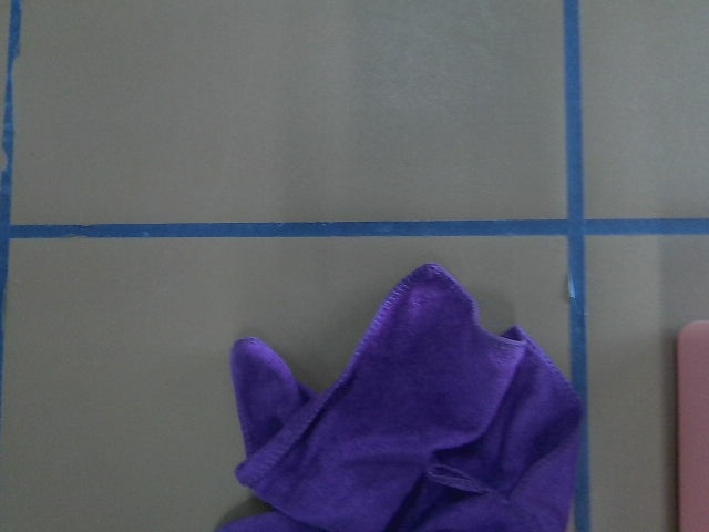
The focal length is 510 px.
Operator: In the actual world, point (224, 163) is how far from the purple cloth located at (443, 422)?
Robot: Around 22.5 centimeters
Operator: What depth does the camera see the purple cloth located at (443, 422) at?
Robot: Around 31.3 centimeters
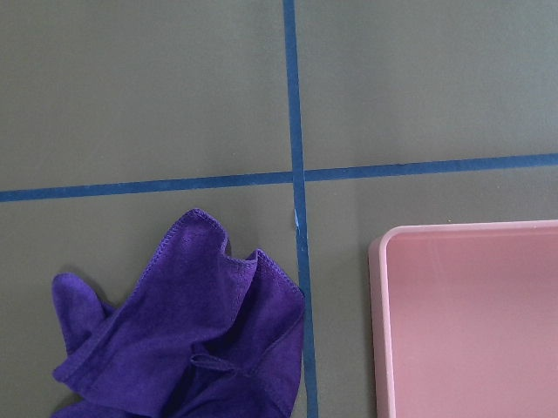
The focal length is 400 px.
Operator: In the actual world, the purple cloth located at (182, 340) is how far from point (124, 295)?
Robot: Around 7.6 centimeters
Operator: What depth does the camera see point (78, 351) at?
Robot: Around 34.2 centimeters
